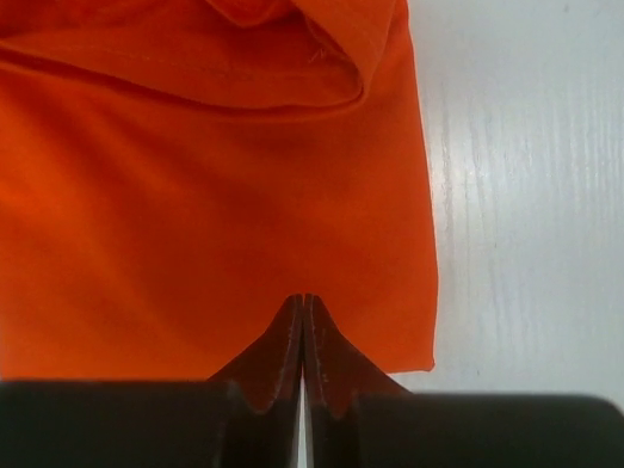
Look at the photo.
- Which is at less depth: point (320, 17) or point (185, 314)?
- point (320, 17)
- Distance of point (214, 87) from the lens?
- 169 millimeters
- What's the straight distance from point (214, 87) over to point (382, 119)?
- 64 millimeters
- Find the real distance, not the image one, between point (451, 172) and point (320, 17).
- 86 millimeters
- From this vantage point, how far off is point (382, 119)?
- 179 millimeters
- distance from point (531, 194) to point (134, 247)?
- 169 millimeters
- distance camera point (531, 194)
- 202 millimeters
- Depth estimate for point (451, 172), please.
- 199 millimeters
